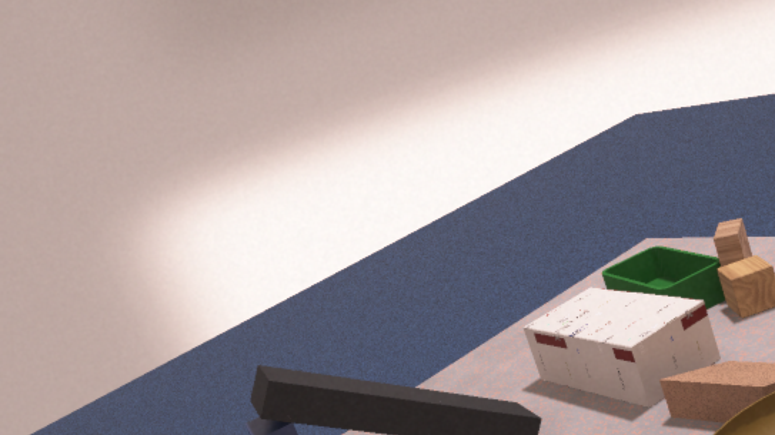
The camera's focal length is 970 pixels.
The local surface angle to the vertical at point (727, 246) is 0°.
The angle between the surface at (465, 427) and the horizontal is 90°.
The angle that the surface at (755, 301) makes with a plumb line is 0°.
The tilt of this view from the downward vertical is 79°.
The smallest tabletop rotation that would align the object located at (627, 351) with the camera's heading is 25°.
